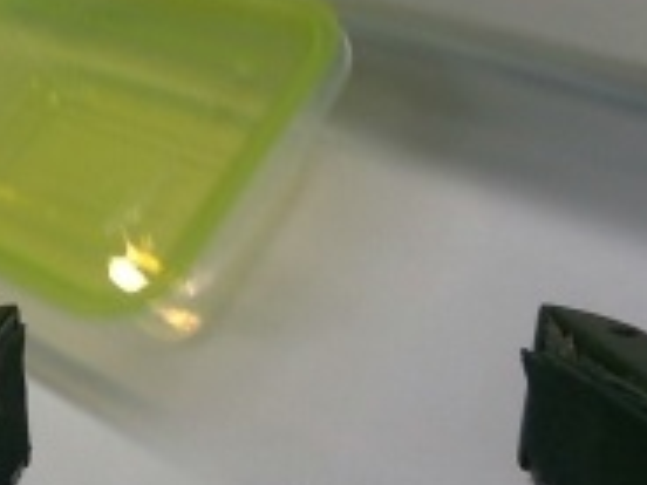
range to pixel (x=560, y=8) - 24cm
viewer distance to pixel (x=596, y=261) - 22cm
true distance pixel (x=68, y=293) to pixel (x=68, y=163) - 10cm
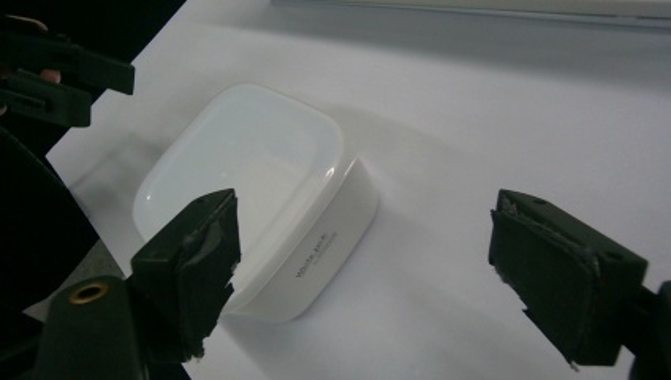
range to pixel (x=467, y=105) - 22cm
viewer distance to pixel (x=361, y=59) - 28cm
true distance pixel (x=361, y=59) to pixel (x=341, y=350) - 22cm
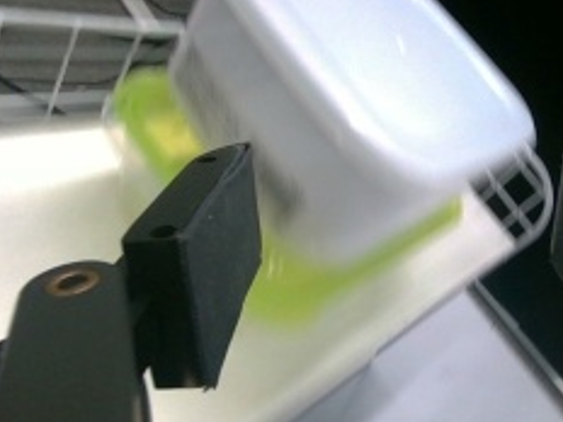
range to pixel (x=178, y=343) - 8cm
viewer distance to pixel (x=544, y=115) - 122cm
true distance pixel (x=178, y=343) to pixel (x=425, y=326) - 53cm
